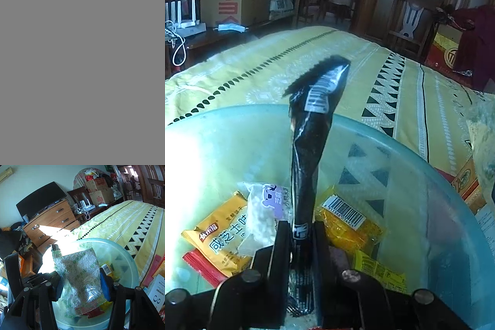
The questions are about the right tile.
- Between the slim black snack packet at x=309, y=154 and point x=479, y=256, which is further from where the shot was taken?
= point x=479, y=256
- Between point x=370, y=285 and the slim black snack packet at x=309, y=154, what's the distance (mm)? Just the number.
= 52
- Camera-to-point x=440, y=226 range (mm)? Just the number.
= 244
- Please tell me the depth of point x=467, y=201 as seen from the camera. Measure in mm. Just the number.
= 322
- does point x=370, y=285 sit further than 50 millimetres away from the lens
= yes
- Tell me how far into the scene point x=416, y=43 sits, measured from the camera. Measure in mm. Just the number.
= 1586
